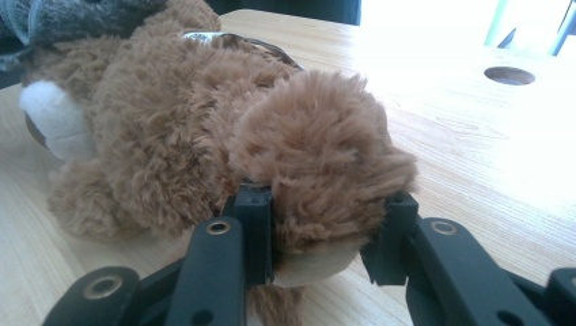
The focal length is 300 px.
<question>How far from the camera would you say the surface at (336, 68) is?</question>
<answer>The camera depth at the surface at (336, 68) is 15.6 inches.</answer>
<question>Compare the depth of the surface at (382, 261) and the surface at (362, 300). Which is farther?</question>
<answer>Of the pair the surface at (382, 261) and the surface at (362, 300), the one farther out is the surface at (362, 300).</answer>
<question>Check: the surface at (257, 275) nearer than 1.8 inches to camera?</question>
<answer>Nope.</answer>
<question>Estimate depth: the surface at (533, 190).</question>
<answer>The camera depth at the surface at (533, 190) is 8.2 inches.</answer>
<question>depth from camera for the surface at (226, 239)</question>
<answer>The camera depth at the surface at (226, 239) is 2.6 inches.</answer>
